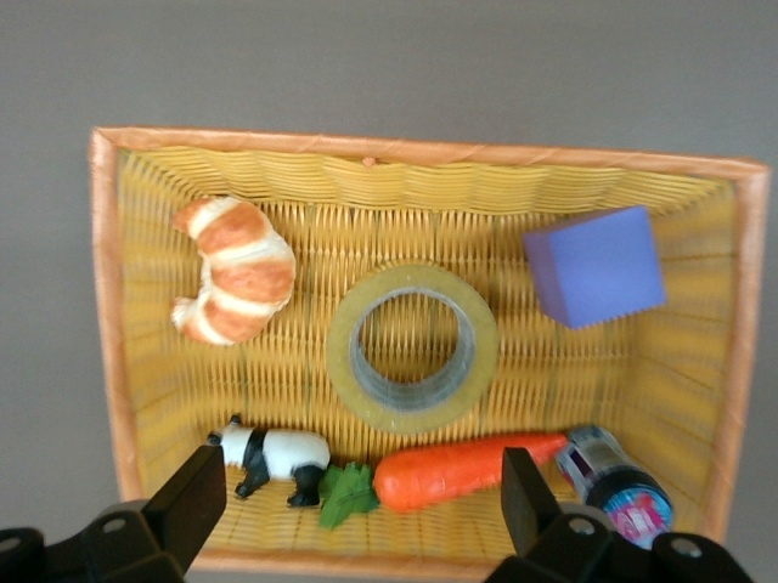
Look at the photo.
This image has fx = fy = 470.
Test: the tape width greater than 300 mm?
=> nope
camera to the tape distance pls
No need to be exact.
=> The camera sees the tape at a depth of 316 mm.
distance camera the basket
No need to be exact.
=> Measured from the camera, the basket is 335 mm away.
